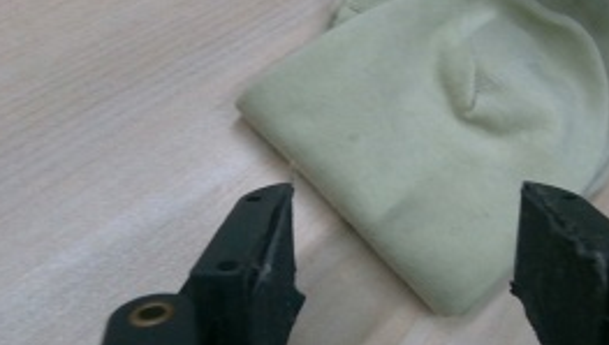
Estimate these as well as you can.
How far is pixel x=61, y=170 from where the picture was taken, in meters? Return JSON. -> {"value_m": 0.131}
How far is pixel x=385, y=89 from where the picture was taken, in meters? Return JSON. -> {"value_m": 0.136}
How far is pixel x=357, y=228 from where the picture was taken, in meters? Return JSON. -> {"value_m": 0.129}
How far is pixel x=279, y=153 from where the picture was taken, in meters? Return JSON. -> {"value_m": 0.141}
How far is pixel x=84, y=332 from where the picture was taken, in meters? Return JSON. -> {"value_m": 0.116}
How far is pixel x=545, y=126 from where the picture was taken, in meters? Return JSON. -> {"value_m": 0.130}
